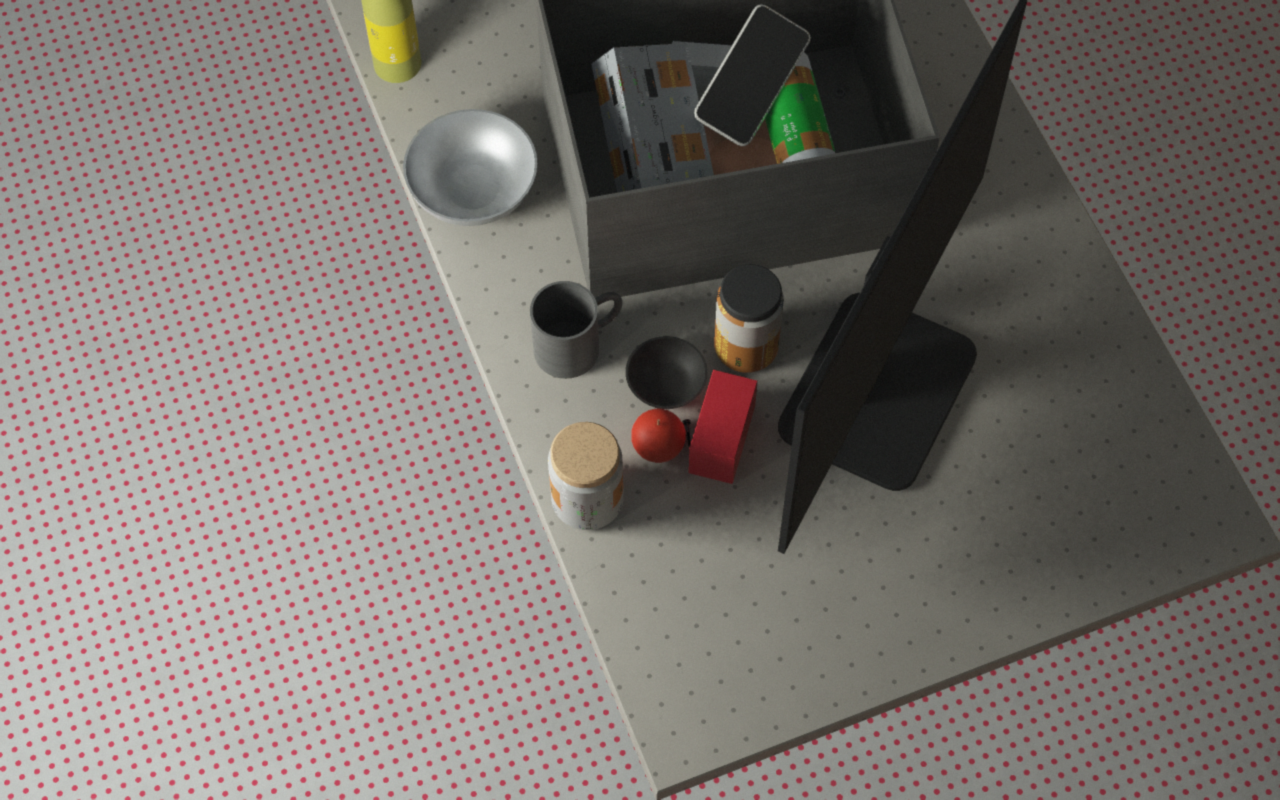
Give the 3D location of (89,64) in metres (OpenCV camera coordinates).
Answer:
(-0.925, -0.564, 3.629)

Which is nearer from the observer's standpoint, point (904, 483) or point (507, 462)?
point (904, 483)

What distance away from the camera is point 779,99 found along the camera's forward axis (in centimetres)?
246.8

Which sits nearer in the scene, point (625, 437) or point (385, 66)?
point (625, 437)

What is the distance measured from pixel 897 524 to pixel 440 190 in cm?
69.0

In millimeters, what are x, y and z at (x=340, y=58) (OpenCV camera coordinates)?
(-504, -575, 3633)

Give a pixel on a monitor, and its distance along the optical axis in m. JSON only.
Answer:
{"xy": [888, 345], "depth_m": 2.373}

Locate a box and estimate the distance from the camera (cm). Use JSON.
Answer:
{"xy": [651, 116], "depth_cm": 244.0}

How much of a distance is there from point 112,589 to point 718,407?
1.20 metres

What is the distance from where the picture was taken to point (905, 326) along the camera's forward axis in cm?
252.5

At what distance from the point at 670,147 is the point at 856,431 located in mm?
386

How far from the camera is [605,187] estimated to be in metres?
2.62

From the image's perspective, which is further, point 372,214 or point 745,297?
point 372,214

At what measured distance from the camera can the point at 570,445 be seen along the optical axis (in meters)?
2.33

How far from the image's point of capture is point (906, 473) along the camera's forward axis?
2437 mm

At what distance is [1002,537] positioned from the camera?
2412 millimetres

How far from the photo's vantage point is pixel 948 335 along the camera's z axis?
2519 mm

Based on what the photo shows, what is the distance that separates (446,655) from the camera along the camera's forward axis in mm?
3141

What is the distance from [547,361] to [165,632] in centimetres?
97.7
